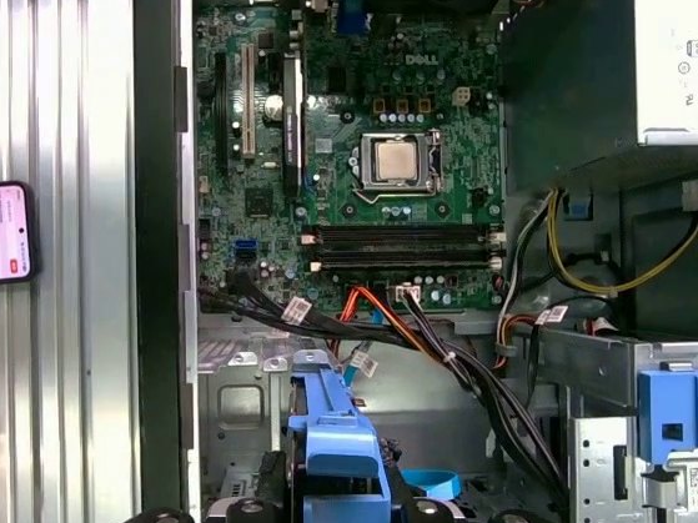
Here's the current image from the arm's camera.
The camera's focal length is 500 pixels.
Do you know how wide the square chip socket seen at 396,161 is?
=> about 6.2 cm
